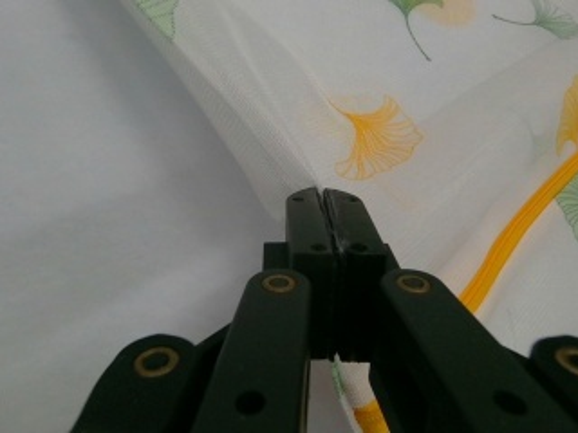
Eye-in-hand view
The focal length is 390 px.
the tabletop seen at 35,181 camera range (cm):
12.3
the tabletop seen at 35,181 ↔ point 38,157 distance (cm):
0.8
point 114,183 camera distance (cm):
13.1
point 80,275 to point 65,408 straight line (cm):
3.9
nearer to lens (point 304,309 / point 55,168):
point 304,309
